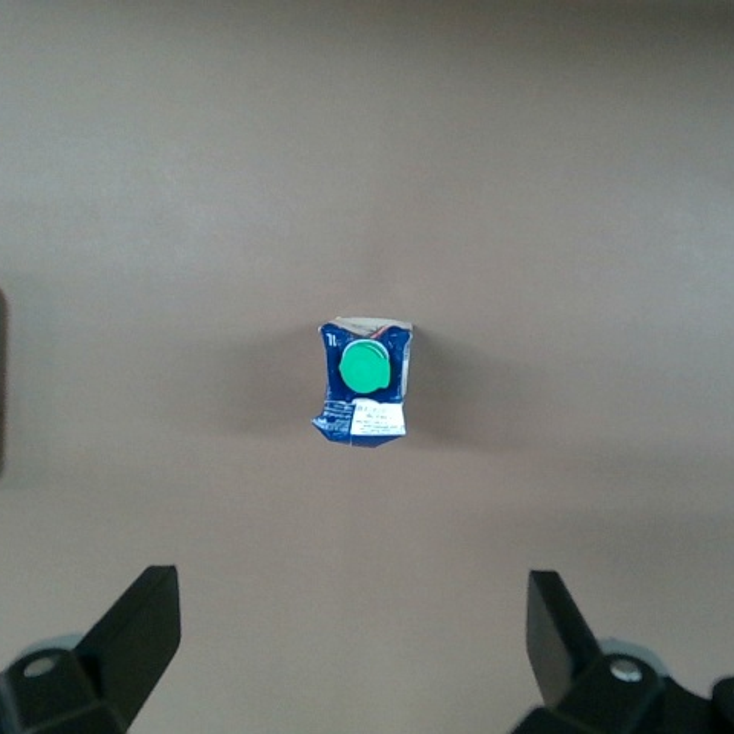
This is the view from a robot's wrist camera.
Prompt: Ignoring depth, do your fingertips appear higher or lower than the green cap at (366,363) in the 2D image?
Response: lower

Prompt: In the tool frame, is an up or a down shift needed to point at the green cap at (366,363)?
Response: up

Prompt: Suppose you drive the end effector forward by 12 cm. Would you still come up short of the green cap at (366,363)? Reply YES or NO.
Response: YES

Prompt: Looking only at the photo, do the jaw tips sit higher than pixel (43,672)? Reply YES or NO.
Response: YES

